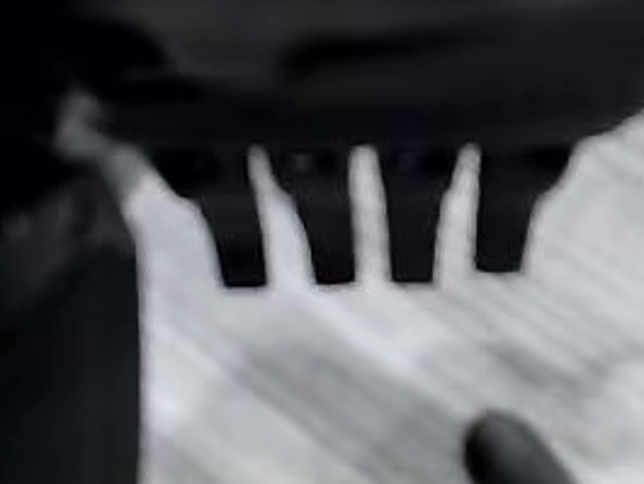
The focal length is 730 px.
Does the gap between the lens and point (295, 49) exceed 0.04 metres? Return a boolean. True
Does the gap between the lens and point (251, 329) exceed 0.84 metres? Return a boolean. False
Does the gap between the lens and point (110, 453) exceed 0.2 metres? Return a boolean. False
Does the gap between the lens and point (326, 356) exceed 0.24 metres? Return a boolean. True
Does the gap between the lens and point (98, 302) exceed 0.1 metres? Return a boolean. False
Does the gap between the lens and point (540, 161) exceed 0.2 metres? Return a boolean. False
